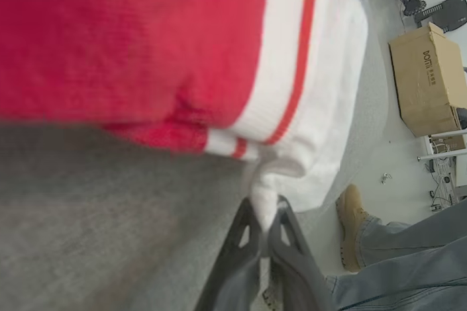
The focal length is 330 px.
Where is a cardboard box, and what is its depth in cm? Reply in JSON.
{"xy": [432, 92], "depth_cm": 191.4}
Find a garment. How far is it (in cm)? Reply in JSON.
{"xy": [427, 253], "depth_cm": 62.6}
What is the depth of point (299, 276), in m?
0.07
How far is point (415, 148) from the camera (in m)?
2.17
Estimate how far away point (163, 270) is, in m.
0.10
